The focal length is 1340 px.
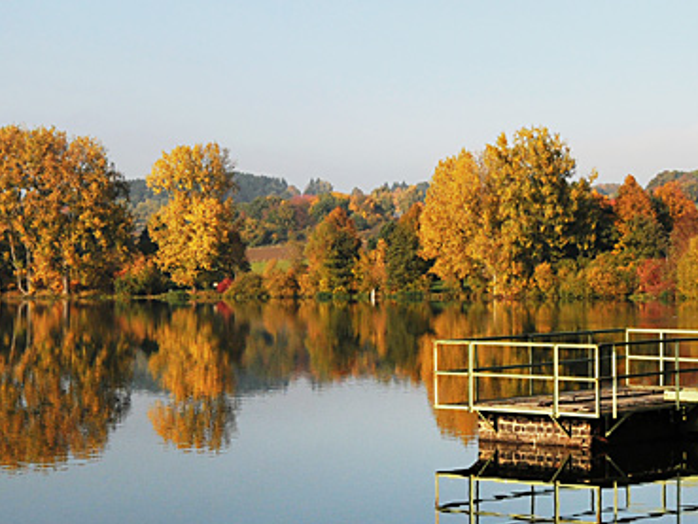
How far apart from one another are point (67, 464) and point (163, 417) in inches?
301

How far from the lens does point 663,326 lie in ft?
206

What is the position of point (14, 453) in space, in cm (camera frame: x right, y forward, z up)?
(-643, 2631, -368)

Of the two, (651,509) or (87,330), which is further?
(87,330)

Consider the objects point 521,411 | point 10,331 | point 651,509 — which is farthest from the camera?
point 10,331

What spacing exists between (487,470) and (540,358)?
23627 millimetres

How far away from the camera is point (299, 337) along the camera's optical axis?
2525 inches

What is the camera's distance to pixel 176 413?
32999mm

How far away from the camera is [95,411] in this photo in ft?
110

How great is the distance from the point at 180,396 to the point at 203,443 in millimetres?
9931

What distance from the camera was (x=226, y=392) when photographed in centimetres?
3824

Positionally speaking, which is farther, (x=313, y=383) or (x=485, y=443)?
(x=313, y=383)

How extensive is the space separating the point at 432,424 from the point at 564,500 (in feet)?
32.1

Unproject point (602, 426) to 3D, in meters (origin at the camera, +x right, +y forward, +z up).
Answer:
(4.44, 23.28, -2.89)

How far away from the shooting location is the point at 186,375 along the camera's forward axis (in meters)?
43.9

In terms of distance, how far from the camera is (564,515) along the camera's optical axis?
1861 centimetres

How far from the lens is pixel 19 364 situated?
160 ft

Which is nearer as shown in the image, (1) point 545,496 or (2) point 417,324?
(1) point 545,496

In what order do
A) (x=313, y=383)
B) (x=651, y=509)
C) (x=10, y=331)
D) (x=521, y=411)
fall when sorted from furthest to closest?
(x=10, y=331) > (x=313, y=383) > (x=521, y=411) > (x=651, y=509)

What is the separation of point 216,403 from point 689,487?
55.2 feet

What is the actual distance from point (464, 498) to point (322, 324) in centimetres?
5727

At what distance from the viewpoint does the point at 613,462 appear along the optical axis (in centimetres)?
2274

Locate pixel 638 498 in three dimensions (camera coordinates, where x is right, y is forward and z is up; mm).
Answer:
(4310, 19746, -3526)
